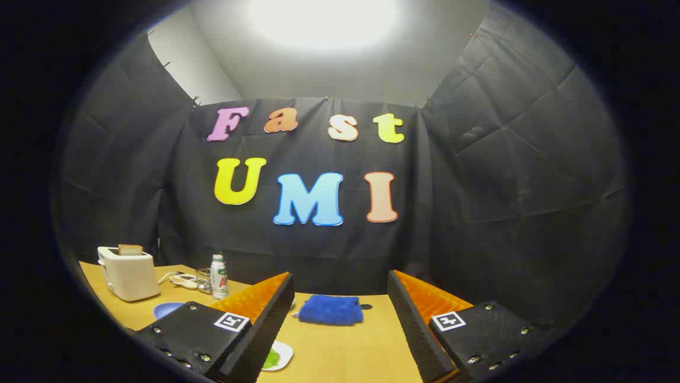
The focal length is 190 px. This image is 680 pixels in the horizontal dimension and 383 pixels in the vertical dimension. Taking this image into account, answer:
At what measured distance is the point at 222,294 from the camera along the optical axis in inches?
18.80

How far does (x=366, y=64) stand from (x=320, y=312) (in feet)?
7.58

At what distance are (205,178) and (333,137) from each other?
0.82 metres

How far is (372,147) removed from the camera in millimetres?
996

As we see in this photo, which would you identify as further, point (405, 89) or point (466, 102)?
point (405, 89)

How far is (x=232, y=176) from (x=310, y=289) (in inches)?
31.79

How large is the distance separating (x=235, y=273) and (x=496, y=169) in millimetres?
1220

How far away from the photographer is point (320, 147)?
1002 millimetres

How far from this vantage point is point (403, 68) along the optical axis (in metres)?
1.57

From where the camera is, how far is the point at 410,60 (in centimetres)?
144.6

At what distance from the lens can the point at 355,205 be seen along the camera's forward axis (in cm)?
89.5

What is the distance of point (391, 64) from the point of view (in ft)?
5.07

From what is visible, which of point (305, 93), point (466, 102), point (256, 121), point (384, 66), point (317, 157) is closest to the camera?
point (466, 102)

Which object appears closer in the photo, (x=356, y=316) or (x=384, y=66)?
(x=356, y=316)

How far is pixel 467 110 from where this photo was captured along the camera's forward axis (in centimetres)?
57.0

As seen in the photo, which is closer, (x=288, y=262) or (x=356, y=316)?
(x=356, y=316)

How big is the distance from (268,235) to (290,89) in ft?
6.76

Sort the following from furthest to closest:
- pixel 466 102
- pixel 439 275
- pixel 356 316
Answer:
pixel 439 275
pixel 466 102
pixel 356 316

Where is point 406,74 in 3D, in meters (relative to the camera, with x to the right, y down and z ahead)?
(0.748, -1.519, 1.664)

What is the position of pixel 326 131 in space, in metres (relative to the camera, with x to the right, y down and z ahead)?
(-0.076, -0.389, 1.036)

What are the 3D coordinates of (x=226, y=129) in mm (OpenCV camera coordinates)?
(-770, -480, 1062)

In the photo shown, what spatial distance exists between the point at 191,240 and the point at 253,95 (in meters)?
2.18

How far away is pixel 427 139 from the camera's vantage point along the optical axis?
92.0 cm
